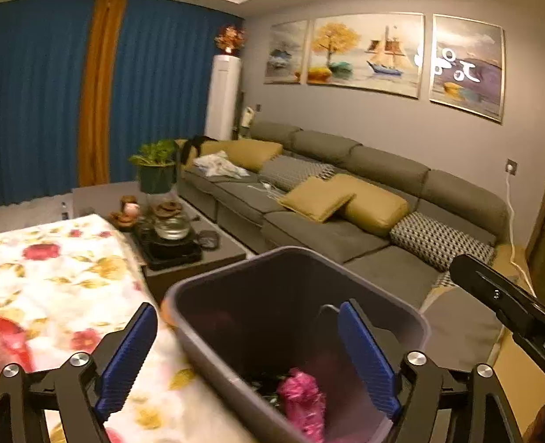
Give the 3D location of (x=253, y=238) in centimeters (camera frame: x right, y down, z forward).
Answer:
(-12.9, 11.7, 185.4)

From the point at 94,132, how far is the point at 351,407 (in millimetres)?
3253

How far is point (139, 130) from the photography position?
9.176 ft

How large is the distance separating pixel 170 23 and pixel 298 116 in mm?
2021

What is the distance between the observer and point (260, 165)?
2539 millimetres

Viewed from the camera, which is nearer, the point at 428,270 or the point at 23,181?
the point at 428,270

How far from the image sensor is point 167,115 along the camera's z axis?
2966 millimetres

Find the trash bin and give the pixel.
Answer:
[217, 352]

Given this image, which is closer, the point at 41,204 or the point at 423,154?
the point at 423,154

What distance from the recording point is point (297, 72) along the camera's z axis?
259.4cm

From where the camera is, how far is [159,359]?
220 mm

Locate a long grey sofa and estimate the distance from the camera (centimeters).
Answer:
(319, 235), 148.8 centimeters

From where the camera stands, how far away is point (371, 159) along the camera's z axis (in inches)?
77.23

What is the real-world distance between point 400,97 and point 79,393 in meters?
2.37

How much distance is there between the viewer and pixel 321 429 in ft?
1.06

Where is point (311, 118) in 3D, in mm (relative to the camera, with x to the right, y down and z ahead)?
(413, -1049, 2573)

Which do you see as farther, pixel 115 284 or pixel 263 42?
pixel 263 42

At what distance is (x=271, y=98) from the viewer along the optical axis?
2958 millimetres

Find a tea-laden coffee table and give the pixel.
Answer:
[186,250]

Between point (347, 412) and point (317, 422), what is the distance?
0.06m
